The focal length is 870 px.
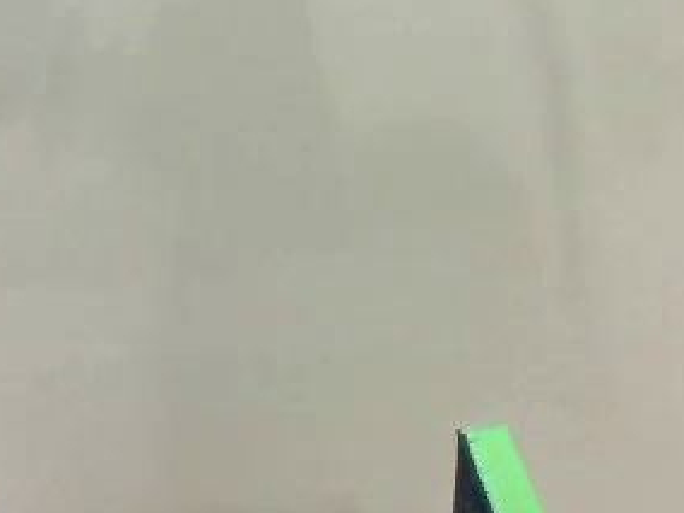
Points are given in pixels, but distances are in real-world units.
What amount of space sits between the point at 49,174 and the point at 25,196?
0.065 ft

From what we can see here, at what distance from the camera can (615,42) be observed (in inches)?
20.73

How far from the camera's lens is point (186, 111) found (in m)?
0.520

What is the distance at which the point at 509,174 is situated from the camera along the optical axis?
1.647 ft

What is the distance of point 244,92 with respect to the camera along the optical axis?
52.2cm

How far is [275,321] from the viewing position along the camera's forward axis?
48.1 centimetres

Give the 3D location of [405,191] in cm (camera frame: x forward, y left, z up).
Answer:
(50.0, -3.7, 3.7)

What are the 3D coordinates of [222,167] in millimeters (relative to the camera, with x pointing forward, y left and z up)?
(508, 69, 52)

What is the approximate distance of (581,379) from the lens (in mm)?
468

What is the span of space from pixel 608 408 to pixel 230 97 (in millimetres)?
285

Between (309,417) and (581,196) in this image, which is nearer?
(309,417)

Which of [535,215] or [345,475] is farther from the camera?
[535,215]

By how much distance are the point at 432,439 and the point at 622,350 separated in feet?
0.384

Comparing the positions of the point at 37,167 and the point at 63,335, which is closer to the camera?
the point at 63,335

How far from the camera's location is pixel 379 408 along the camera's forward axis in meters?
0.466

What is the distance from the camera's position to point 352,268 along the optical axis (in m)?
0.488

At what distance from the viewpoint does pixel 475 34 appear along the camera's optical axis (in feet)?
1.739

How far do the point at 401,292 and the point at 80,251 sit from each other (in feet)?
0.611

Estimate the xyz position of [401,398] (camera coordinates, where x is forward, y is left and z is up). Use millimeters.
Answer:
(467, -33, -76)

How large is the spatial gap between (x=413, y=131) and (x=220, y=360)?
173 mm
